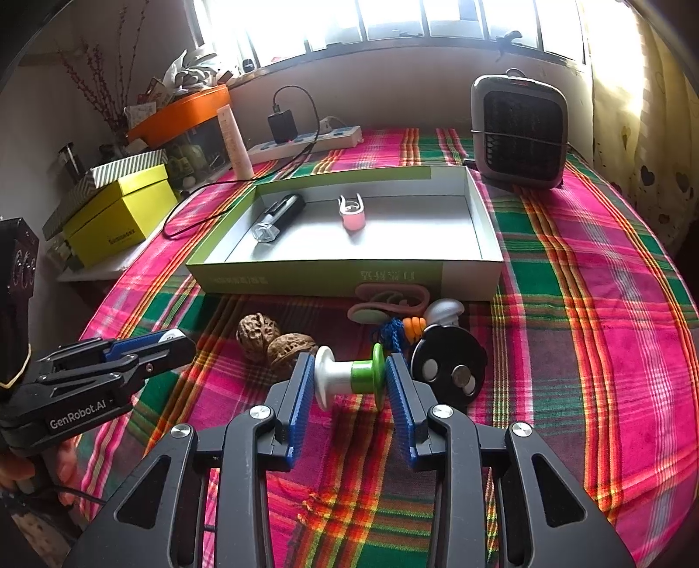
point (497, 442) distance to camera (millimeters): 64
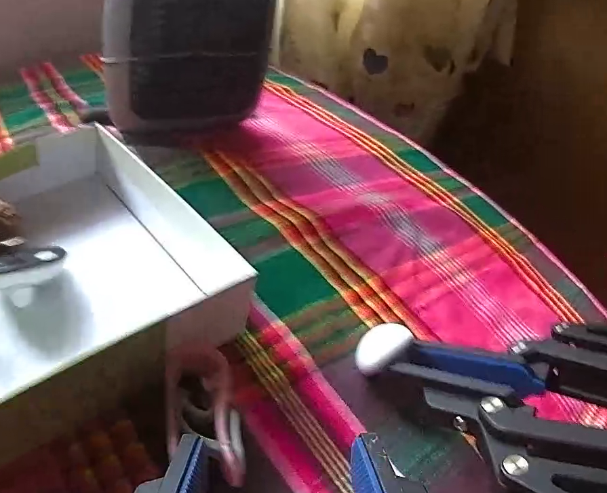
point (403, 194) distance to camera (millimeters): 298
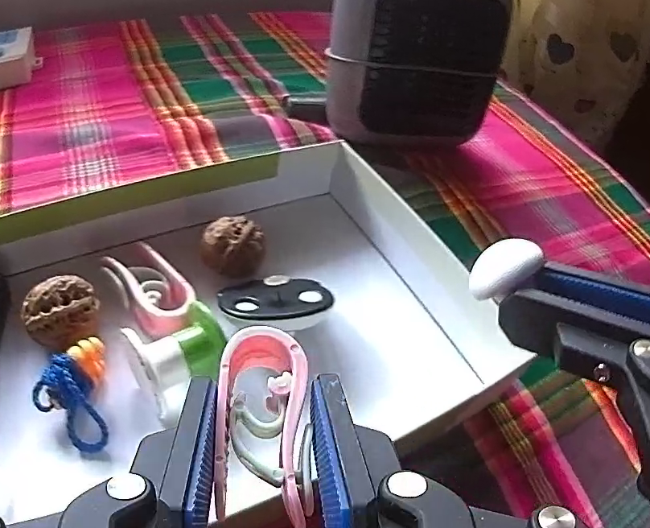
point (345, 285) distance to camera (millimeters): 229
